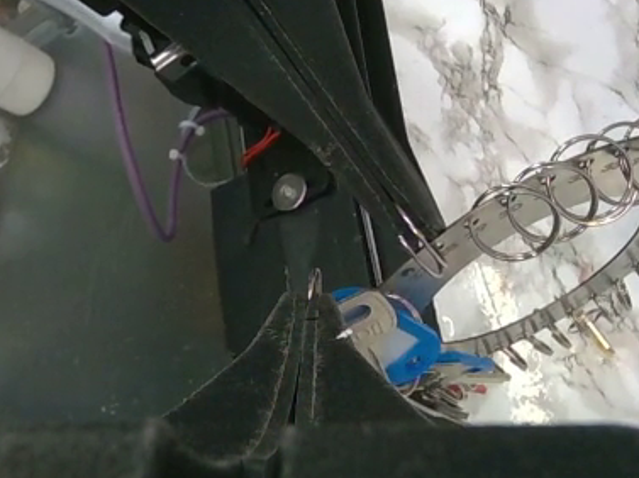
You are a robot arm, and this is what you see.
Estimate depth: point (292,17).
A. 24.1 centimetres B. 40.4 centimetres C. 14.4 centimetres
C. 14.4 centimetres
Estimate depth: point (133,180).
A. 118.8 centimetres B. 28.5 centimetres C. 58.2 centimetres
C. 58.2 centimetres
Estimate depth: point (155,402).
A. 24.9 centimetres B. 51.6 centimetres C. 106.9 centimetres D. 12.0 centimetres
B. 51.6 centimetres
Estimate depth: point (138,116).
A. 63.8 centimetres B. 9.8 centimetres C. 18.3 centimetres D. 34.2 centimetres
A. 63.8 centimetres
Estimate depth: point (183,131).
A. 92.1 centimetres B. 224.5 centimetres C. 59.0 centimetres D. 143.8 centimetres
C. 59.0 centimetres
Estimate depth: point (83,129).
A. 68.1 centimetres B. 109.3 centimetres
A. 68.1 centimetres
